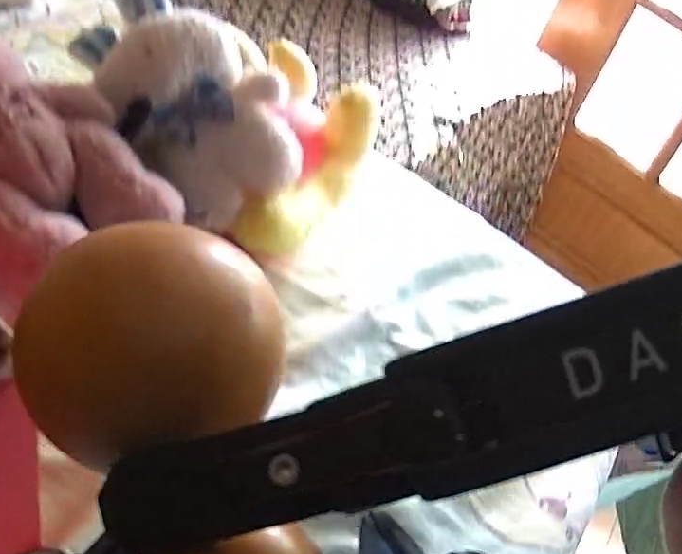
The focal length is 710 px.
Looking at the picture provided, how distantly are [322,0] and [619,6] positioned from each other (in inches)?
27.32

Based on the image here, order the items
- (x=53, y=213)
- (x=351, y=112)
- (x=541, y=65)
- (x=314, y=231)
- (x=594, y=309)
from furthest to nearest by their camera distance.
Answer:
(x=541, y=65) → (x=314, y=231) → (x=351, y=112) → (x=53, y=213) → (x=594, y=309)

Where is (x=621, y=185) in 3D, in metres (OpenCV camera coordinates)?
(0.629, -0.214, 1.481)

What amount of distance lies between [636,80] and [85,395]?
1.581 metres

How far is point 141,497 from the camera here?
0.101 metres

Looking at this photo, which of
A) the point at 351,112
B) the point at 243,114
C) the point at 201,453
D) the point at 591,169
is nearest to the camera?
the point at 201,453

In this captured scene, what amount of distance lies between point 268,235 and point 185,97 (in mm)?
91

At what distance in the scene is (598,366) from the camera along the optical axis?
7.4cm

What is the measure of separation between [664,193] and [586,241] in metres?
0.220

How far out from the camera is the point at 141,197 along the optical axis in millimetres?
294

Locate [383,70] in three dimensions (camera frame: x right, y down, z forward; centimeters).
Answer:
(6.6, -30.4, 100.6)

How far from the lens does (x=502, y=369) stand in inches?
3.05

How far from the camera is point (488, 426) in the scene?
3.10 inches

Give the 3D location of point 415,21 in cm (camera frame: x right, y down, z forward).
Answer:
(13.9, -45.6, 119.2)

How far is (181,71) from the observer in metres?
0.331

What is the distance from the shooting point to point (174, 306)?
11.1 centimetres

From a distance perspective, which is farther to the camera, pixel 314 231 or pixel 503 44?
pixel 503 44

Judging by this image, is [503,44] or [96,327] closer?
[96,327]

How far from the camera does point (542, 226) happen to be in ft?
5.249

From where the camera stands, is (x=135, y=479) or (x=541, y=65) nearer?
(x=135, y=479)

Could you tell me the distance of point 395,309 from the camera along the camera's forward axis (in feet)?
1.427

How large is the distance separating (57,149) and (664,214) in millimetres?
1447

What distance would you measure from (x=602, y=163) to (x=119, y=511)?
5.057 feet
